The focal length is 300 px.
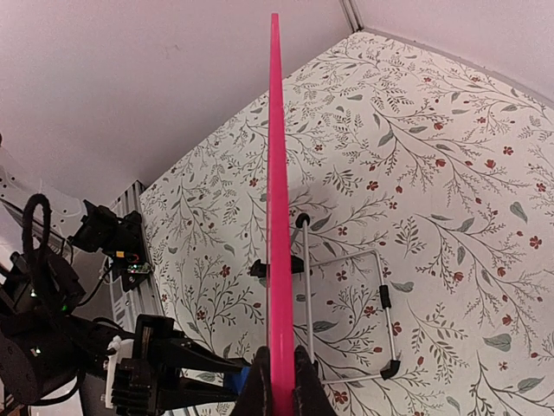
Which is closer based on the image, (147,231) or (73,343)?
(73,343)

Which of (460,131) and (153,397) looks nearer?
(153,397)

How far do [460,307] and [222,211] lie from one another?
0.39 metres

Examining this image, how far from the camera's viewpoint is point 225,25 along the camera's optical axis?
0.58 m

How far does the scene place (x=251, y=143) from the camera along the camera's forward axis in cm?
57.5

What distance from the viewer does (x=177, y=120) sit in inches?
26.57

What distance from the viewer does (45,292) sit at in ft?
0.74

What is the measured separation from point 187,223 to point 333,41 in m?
0.61

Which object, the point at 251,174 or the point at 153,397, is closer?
the point at 153,397

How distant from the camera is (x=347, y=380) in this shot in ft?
0.91

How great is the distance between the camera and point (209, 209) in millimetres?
524

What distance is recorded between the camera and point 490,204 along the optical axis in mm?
304

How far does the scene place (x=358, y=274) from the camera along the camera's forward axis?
342 millimetres

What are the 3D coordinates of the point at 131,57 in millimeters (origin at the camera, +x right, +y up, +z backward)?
(-321, 324, -532)

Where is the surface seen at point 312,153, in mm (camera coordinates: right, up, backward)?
(56, 88, -487)

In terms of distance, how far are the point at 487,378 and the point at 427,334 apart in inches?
3.41

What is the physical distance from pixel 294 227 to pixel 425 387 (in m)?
0.27

